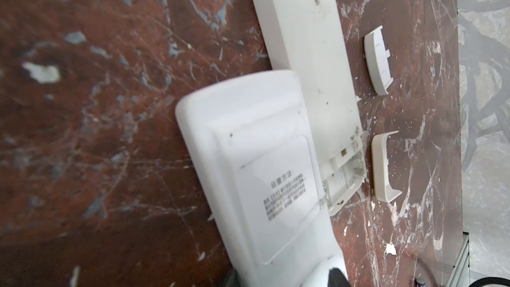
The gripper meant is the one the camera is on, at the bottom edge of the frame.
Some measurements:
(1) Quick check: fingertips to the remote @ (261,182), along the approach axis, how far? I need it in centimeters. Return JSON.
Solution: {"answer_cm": 1.3}
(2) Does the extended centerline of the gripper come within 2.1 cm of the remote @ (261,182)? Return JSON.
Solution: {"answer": false}
